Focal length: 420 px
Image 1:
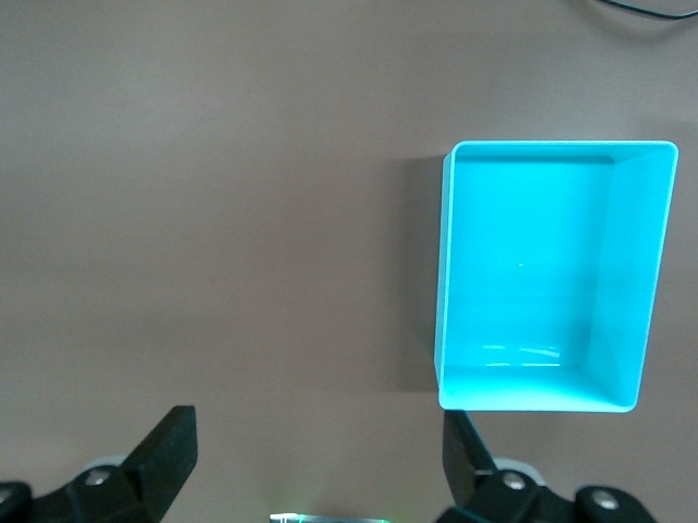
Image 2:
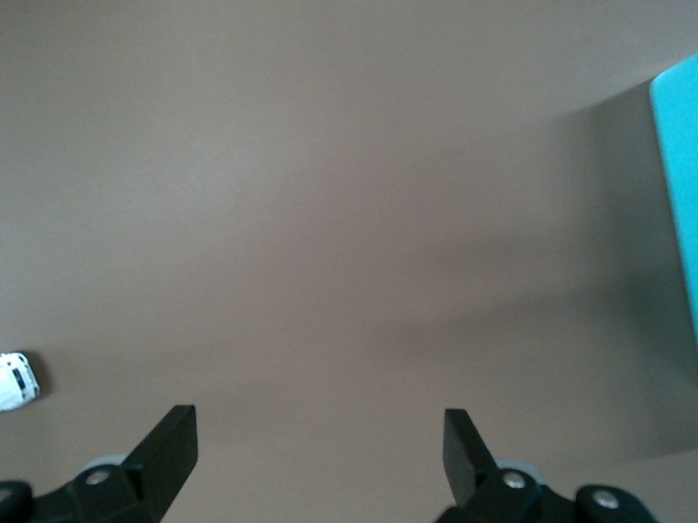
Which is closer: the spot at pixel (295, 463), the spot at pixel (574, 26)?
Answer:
spot at pixel (574, 26)
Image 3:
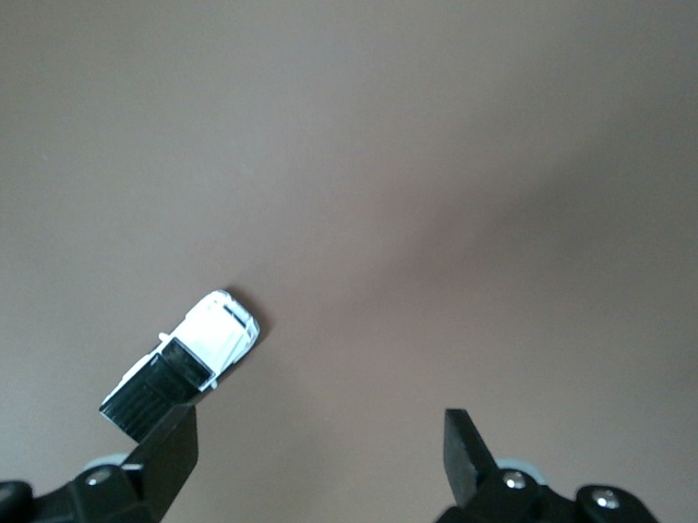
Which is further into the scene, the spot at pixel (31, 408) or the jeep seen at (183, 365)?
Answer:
spot at pixel (31, 408)
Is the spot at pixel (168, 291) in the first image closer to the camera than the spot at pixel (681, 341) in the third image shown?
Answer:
no
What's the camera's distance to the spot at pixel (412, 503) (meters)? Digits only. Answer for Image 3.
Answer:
0.375
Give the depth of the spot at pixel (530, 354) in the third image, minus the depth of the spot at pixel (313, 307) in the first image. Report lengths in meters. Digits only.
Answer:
-0.269
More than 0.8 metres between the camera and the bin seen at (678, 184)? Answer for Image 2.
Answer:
no
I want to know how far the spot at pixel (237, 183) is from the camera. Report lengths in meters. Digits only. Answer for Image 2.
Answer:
0.385
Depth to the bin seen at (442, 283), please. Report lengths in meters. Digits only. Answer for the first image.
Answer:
0.532
